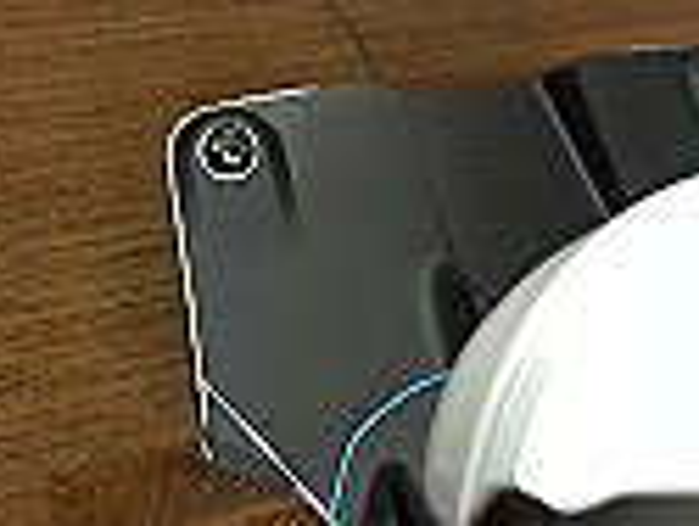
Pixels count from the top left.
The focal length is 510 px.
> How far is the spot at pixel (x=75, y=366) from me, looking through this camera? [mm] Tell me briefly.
From where the picture was taken, the spot at pixel (x=75, y=366) is about 638mm away.
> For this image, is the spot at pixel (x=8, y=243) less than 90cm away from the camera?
Yep.
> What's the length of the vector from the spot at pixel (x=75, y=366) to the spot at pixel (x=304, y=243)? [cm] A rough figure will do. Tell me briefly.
The straight-line distance between the spot at pixel (x=75, y=366) and the spot at pixel (x=304, y=243) is 40cm.
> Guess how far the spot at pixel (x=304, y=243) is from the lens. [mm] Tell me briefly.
The distance from the camera to the spot at pixel (x=304, y=243) is 437mm.
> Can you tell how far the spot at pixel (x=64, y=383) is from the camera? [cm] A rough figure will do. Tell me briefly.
The spot at pixel (x=64, y=383) sits 63cm from the camera.
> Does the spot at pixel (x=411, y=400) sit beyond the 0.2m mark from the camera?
Yep.
